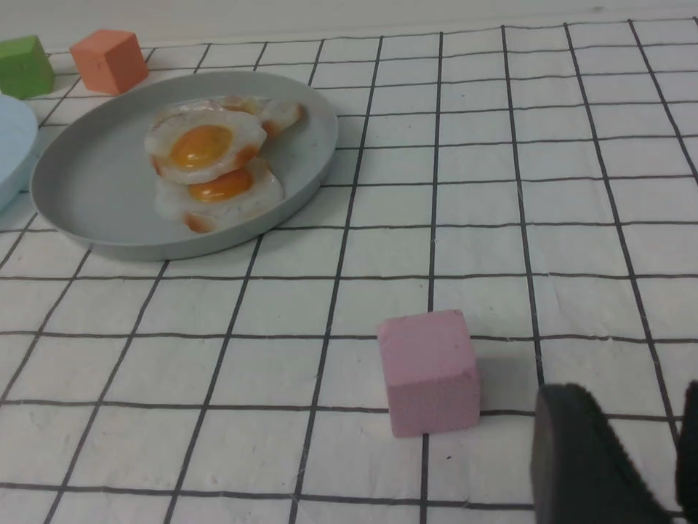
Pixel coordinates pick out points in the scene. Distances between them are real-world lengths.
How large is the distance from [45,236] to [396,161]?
21.3cm

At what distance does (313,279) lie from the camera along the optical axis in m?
0.340

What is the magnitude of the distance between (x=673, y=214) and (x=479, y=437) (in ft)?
0.563

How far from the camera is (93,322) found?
33.7 cm

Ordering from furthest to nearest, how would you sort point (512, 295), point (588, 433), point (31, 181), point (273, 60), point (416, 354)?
point (273, 60), point (31, 181), point (512, 295), point (416, 354), point (588, 433)

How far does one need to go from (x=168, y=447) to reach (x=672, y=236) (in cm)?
26.1

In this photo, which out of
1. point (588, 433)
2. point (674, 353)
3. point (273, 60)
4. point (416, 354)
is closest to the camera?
point (588, 433)

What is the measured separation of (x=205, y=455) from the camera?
27.2 cm

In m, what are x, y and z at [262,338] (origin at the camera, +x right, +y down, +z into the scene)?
(-0.041, 0.037, 0.315)

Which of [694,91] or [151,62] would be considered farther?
[151,62]

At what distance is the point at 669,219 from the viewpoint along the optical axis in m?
0.339

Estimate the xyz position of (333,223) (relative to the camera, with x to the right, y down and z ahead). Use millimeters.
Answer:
(-9, -22, 372)

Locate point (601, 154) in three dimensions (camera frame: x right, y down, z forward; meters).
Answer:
(0.149, -0.063, 0.388)

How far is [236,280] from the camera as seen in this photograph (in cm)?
34.7

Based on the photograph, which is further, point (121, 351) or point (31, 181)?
point (31, 181)

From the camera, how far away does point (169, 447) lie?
10.89 inches

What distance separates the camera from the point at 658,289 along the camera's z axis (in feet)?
1.003

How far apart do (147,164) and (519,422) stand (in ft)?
0.954

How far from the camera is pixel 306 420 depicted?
27.8 cm

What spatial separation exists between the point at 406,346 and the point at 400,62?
0.312 m

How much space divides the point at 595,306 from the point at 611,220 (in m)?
0.065

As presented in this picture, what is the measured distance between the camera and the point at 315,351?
30.5 cm

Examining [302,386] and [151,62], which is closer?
[302,386]
